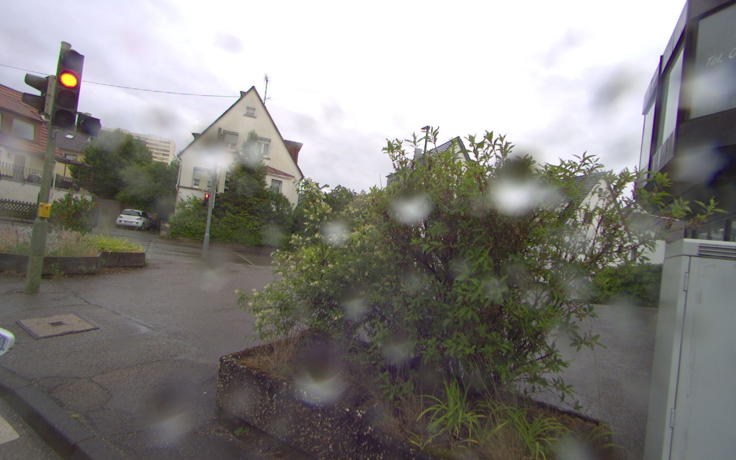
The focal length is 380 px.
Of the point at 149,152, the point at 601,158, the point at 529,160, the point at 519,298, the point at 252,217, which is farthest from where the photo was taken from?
the point at 149,152

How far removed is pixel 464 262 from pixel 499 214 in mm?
398

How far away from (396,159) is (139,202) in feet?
109

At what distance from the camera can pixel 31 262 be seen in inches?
211

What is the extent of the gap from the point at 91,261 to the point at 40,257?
1.67 m

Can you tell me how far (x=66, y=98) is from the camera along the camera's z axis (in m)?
5.33

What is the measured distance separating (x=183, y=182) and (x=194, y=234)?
15.4 ft

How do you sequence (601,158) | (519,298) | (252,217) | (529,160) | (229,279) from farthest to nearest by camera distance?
(252,217) → (229,279) → (601,158) → (529,160) → (519,298)

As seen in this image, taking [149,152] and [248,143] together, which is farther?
[149,152]

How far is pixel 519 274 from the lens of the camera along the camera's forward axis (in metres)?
2.06

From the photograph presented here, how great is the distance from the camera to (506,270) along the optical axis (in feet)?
6.79

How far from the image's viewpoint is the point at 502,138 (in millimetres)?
2167

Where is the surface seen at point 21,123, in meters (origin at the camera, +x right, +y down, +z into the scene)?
(-25.38, -8.20, 27.59)

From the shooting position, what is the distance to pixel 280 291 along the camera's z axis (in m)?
7.81

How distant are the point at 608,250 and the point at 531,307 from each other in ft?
1.88

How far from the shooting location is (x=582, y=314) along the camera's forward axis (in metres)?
2.04

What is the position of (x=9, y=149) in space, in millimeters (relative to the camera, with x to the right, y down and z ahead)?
(-24627, -5988, 25892)

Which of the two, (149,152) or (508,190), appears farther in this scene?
(149,152)

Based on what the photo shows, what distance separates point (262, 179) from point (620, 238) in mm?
25654

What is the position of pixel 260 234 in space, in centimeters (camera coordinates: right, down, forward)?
(-708, -34, 2453)

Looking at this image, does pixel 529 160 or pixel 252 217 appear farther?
pixel 252 217

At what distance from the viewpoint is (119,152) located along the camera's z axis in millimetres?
36804

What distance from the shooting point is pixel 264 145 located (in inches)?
1094
